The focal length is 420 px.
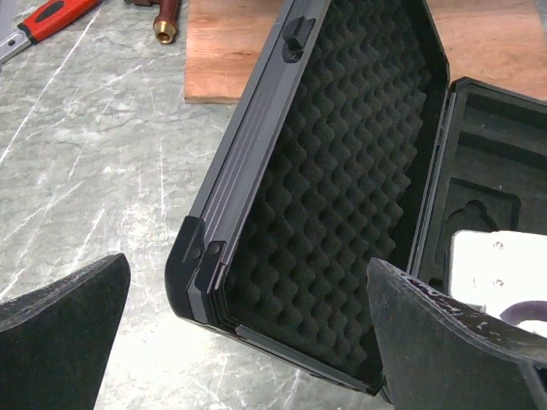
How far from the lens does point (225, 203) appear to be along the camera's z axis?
0.211 metres

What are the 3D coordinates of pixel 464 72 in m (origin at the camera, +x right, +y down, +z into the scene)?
(0.223, -0.155, 0.496)

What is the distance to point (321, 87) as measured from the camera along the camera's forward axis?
11.50 inches

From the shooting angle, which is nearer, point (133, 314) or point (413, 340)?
point (413, 340)

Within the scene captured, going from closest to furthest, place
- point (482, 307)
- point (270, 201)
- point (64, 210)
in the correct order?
point (482, 307) → point (270, 201) → point (64, 210)

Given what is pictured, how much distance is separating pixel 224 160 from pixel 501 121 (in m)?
0.360

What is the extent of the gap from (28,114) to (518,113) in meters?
0.527

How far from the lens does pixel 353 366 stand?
32.4 centimetres

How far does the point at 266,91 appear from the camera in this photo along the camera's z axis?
238mm

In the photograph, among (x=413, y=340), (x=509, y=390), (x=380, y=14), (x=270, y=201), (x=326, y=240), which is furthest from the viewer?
(x=380, y=14)

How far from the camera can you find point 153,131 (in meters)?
0.453

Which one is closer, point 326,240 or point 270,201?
point 270,201

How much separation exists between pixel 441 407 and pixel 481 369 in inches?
0.81

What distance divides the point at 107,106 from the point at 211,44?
0.450 feet

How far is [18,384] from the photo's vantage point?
0.081m

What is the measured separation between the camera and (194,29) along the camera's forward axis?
491mm

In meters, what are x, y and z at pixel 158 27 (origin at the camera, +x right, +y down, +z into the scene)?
(-0.132, -0.203, 0.480)

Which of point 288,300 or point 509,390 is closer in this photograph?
point 509,390

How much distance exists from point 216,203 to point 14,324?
13.7 cm

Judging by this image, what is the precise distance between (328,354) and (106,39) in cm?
43.2

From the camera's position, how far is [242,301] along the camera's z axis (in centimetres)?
23.5

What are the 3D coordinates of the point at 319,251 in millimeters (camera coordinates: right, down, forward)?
(32, 33, 294)

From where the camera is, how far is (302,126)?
0.268 meters
